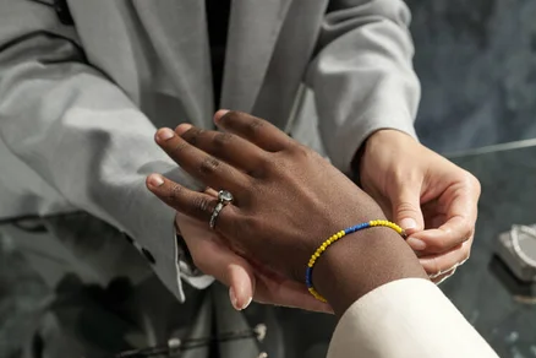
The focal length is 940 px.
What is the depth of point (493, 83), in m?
0.985
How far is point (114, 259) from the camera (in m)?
0.799
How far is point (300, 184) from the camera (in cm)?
58.8
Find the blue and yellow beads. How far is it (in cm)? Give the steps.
Position in the image: (337, 238)
Edge pixels: (306, 277), (386, 220)
Size in the image = √((386 - 306)² + (277 - 220)²) = 98 px
Real size ≈ 5.8 cm
Distance = focal length · real size / size in the image = 940 · 5.8 / 98 = 55.6 cm
